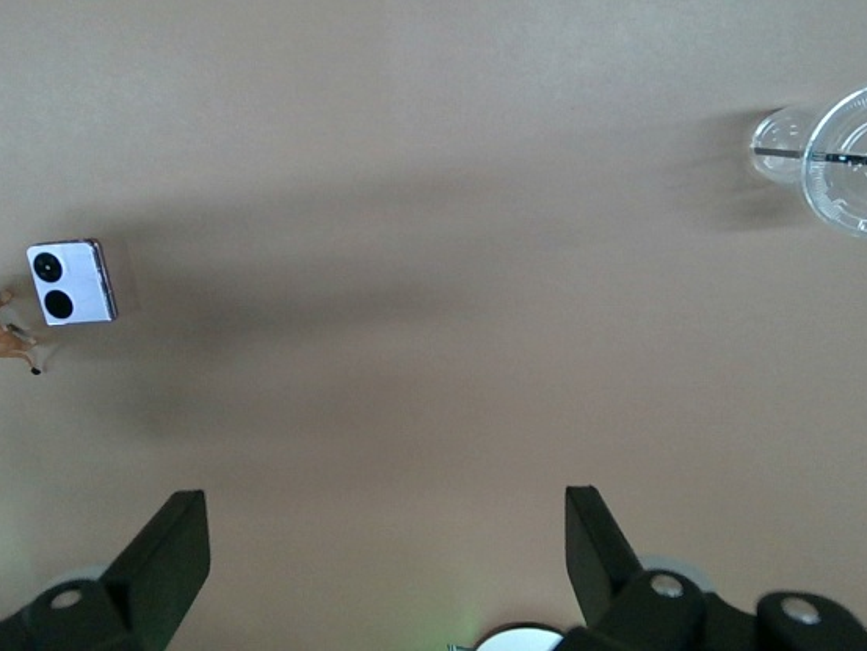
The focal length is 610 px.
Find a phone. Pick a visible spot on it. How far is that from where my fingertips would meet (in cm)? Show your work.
Where the fingertips would meet: at (387, 498), depth ≈ 16.4 cm
Phone: at (71, 283), depth ≈ 61.0 cm
Forward = object depth - fingertip depth = 61.0 - 16.4 = 44.6 cm
Right of the fingertips ≈ -34.9 cm
Down from the fingertips ≈ -5.4 cm
Total distance = √(forward² + right² + down²) = √(44.6² + (-34.9)² + (-5.4)²) = 56.9 cm
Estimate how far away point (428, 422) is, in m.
0.620
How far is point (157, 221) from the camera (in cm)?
59.7
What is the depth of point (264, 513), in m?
0.680
